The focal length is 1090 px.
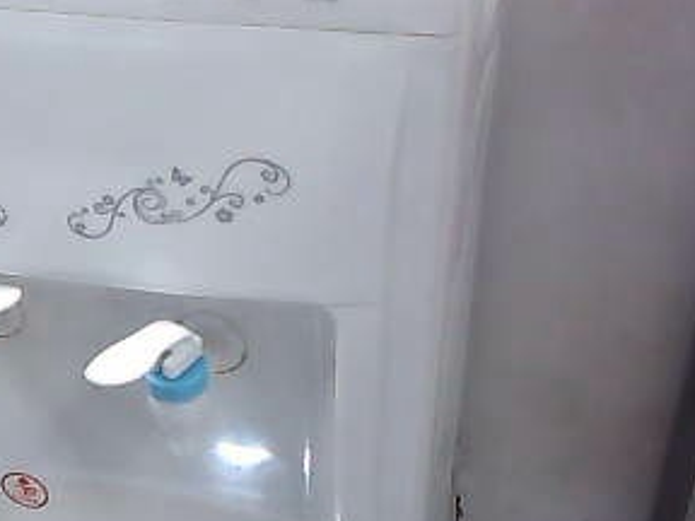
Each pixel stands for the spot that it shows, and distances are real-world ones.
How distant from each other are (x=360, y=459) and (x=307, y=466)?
0.060m

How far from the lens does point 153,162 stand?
0.367 metres

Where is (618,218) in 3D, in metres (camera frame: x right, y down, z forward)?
(0.165, -0.026, 0.700)

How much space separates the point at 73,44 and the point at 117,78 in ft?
0.058

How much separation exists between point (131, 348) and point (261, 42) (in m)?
0.125

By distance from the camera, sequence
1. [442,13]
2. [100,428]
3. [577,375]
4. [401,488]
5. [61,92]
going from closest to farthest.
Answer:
1. [442,13]
2. [61,92]
3. [401,488]
4. [100,428]
5. [577,375]

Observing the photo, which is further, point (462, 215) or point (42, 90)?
point (462, 215)

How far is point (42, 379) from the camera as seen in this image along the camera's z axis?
49.7 cm

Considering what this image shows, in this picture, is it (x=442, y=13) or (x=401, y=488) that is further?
(x=401, y=488)

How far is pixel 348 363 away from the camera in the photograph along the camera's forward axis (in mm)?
405

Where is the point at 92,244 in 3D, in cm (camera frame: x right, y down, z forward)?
(-9.2, -0.6, 39.1)

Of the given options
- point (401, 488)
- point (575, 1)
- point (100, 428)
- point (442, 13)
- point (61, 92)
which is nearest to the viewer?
point (442, 13)

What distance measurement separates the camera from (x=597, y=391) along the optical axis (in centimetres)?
78.2

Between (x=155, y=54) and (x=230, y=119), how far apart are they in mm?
32

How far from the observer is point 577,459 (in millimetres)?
823

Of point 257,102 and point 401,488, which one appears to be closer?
point 257,102

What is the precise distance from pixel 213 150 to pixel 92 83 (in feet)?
0.149

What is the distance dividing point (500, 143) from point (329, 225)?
33.6 centimetres

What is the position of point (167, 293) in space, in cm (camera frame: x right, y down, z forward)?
(-7.0, 1.3, 42.3)

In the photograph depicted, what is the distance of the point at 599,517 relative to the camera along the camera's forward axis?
85.0 centimetres

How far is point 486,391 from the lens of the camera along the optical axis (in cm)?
80.3

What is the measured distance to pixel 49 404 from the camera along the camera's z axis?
0.505 m

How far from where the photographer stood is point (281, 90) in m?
0.344
